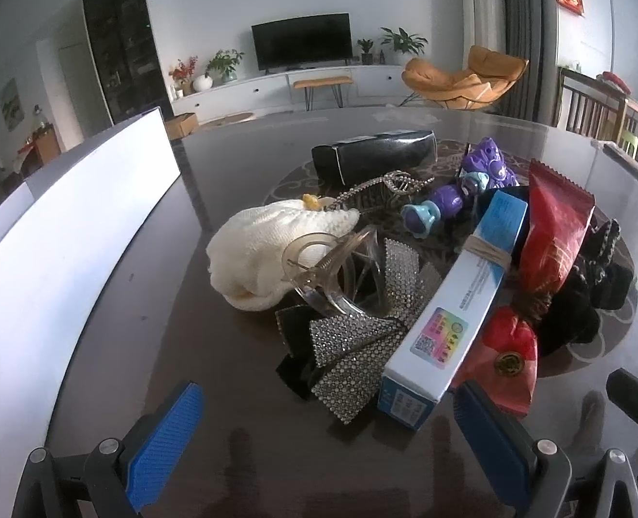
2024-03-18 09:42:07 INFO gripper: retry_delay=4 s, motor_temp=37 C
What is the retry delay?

The retry delay is 4 s.

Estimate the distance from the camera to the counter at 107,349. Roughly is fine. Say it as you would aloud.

One hundred seventy-three millimetres

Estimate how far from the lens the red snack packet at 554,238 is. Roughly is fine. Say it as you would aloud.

One hundred thirteen millimetres

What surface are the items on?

A glossy dark round table

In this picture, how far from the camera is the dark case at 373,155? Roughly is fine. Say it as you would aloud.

Two hundred fifty-four millimetres

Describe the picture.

A gripper faces a pile of small items on a shiny dark table, including a sparkly bow, a white and blue box, a red packet and a fluffy white item, with a TV and plants in the background.

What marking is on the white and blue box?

It has a colorful sticker with a QR-style code, plus a barcode label near the end.

